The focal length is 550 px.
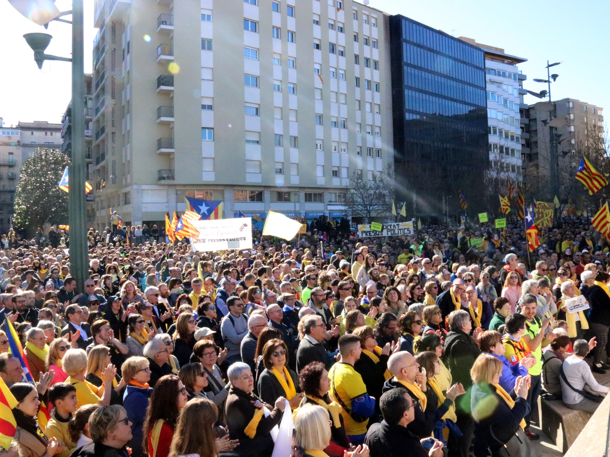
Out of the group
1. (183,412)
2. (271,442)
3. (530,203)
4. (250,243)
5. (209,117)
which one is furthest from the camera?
(209,117)

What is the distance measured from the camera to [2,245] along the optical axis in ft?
110

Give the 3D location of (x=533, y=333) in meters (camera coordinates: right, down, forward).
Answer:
(2.83, 1.30, 6.84)

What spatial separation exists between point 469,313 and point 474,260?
7.02 meters

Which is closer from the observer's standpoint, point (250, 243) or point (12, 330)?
point (12, 330)

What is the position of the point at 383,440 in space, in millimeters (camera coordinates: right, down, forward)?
(563, 1520, 3977)

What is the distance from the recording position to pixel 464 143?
7405cm

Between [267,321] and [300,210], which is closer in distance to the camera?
[267,321]

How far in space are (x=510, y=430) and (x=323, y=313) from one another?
3.93m

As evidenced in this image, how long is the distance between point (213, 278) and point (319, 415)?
25.3 feet

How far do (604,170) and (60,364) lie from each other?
25541 mm

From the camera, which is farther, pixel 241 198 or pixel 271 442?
pixel 241 198

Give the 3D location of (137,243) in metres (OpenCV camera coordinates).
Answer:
(-9.69, 0.85, 32.22)

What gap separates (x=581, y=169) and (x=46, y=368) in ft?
66.0

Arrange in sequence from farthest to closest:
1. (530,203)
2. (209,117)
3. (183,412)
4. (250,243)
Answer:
(209,117), (530,203), (250,243), (183,412)

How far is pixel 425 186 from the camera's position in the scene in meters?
54.9

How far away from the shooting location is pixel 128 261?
15.4 m

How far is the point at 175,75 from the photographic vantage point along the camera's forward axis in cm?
4297

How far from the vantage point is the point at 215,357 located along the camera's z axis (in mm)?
5283

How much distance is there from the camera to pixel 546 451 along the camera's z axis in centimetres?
618

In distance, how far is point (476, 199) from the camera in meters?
50.9

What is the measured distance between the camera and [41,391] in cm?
471

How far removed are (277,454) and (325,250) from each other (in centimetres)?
1769
